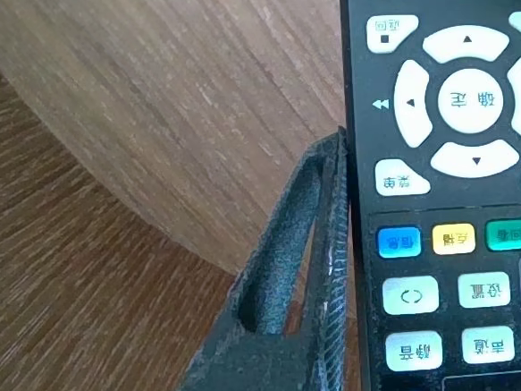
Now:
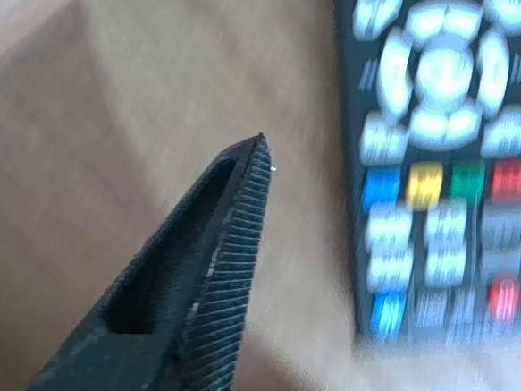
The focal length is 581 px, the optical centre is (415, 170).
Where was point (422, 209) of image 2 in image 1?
moved
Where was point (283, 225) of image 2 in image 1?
out of view
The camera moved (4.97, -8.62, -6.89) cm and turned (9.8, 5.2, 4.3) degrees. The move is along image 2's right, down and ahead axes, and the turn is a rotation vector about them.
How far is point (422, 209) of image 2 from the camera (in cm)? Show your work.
In image 1: it moved, so can't triangulate
Depth ≈ 14.6 cm
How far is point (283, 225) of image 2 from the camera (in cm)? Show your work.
In image 1: out of view, so can't triangulate
Depth ≈ 14.4 cm
